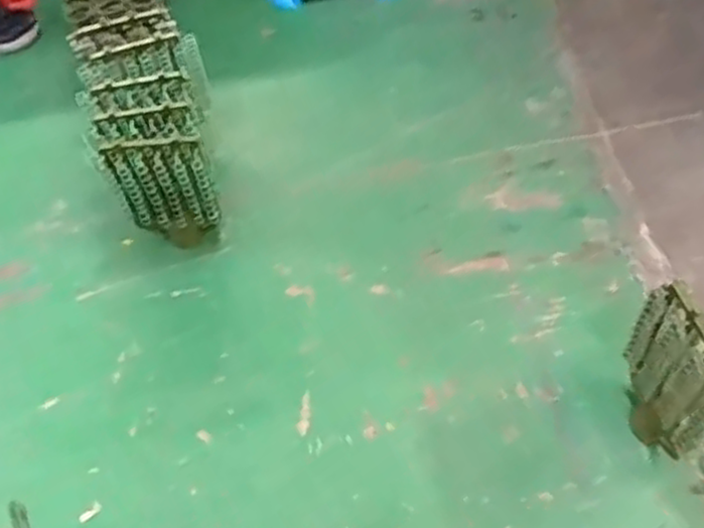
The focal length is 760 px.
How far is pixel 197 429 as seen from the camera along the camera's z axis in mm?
1563

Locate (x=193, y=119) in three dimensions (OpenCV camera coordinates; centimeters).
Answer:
(-34.8, -31.8, 166.4)

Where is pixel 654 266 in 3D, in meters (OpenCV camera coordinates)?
(0.709, 0.006, 1.785)

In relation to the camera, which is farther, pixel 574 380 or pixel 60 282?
pixel 60 282

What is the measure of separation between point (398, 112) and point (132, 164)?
101.8 centimetres

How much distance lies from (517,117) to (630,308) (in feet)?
1.871

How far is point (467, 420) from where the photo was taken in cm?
152.3

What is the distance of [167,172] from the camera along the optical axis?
164.6 cm

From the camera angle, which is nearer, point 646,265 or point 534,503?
point 534,503

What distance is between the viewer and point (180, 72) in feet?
5.819

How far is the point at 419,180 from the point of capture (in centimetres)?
206.2

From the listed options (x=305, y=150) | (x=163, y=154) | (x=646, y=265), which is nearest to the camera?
(x=163, y=154)

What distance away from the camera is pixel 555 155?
1833 millimetres

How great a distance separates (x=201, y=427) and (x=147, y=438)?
11.0 cm

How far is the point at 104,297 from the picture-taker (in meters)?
1.747

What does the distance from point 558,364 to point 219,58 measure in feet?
5.071

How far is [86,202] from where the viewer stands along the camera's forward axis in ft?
6.425

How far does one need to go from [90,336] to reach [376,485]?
0.721 meters

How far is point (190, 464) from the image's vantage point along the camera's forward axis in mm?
1522

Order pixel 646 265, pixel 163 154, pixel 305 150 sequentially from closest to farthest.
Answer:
pixel 163 154 → pixel 646 265 → pixel 305 150

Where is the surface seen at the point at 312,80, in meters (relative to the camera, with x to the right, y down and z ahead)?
(-0.128, -0.596, 2.459)

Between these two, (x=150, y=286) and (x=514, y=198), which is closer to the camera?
(x=150, y=286)

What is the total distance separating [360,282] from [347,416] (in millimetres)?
352
